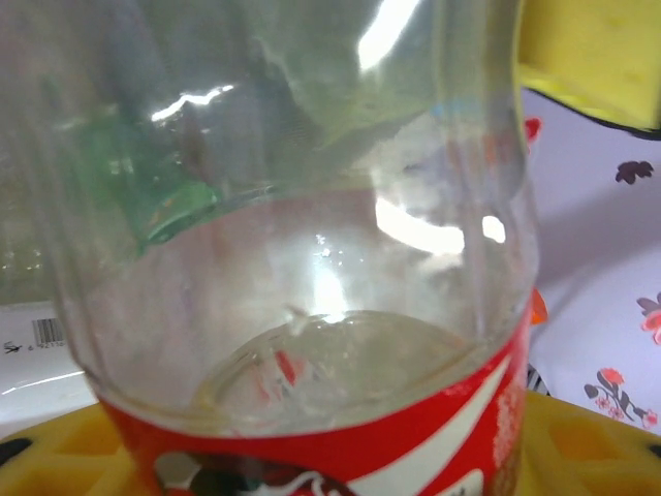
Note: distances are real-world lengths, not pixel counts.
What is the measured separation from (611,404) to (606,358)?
0.079 m

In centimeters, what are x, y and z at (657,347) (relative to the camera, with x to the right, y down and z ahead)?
(47.6, 14.6, 58.6)

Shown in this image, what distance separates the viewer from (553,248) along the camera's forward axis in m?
0.639

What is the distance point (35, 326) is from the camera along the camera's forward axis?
187 millimetres

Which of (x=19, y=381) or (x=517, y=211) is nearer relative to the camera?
(x=19, y=381)

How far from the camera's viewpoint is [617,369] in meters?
0.622

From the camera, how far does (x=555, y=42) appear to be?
0.121 meters

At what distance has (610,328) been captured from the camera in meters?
0.616

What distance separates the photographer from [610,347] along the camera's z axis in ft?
2.038

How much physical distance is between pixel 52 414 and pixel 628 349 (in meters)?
0.722

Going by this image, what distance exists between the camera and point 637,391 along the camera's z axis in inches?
24.10

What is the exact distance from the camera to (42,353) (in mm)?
182

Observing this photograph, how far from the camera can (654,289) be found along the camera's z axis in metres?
0.574

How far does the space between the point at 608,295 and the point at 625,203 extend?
14.0 centimetres

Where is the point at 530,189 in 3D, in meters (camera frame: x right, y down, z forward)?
(0.318, -0.092, 0.642)

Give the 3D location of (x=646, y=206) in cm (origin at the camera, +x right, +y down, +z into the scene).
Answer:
(43.9, -5.8, 55.9)

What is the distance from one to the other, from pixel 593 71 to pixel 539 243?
0.592m

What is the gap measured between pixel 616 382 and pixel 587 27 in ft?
2.260
